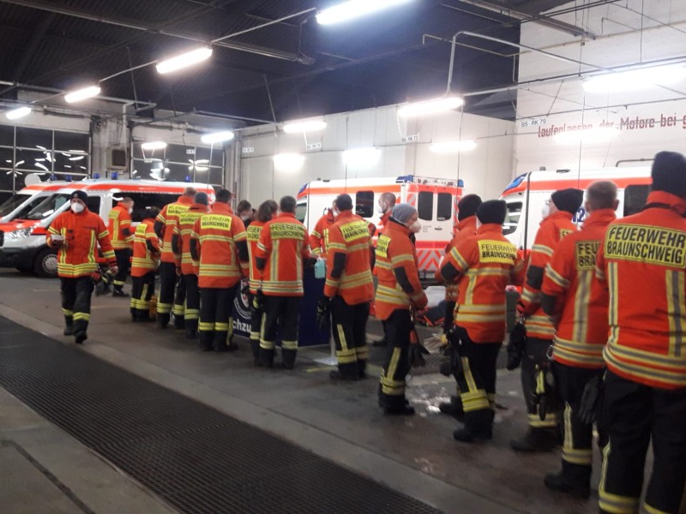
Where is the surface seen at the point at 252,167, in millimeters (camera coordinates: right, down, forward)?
(-3503, -3470, 26381)

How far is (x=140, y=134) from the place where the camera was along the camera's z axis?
25.7 metres

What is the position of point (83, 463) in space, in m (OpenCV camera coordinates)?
(-1.66, 1.33, 4.38)

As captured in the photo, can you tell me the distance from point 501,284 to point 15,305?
29.7 feet

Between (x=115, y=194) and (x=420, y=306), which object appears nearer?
(x=420, y=306)

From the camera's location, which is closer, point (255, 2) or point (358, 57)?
point (255, 2)

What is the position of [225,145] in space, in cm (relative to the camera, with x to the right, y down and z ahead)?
(-476, -452, 2753)

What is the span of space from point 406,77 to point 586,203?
20.6 meters

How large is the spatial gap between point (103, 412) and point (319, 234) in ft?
16.9

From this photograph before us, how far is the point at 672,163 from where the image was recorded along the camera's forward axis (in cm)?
308

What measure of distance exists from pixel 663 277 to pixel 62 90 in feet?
76.9

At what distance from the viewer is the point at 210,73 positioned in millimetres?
22514

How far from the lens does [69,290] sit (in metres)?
8.23

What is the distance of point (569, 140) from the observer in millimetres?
18657

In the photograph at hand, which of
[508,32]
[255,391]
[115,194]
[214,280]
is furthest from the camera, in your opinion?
[508,32]

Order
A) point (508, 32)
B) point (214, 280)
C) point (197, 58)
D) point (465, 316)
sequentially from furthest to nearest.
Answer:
point (508, 32)
point (197, 58)
point (214, 280)
point (465, 316)

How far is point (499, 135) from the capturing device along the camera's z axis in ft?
68.2

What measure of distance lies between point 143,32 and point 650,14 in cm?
1311

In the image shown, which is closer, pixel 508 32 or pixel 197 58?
pixel 197 58

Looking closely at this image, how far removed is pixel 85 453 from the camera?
4.57m

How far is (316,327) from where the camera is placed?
8269 millimetres

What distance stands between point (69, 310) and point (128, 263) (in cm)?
464

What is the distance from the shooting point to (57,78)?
22.2 metres
